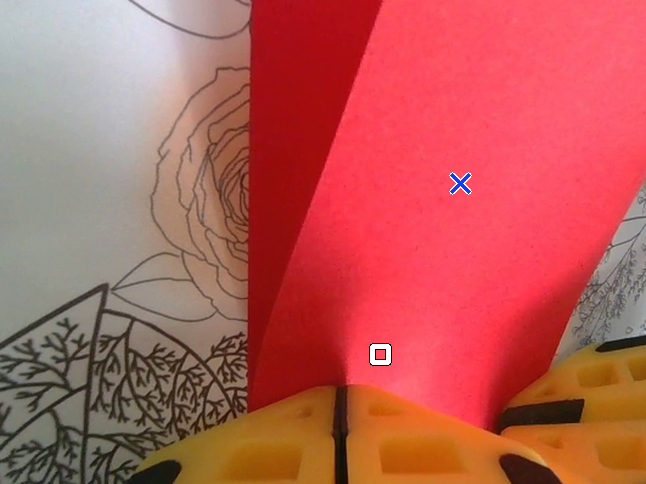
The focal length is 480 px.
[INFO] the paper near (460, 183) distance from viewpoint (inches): 3.7
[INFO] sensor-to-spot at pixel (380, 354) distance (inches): 3.8
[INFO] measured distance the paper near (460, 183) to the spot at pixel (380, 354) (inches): 1.5
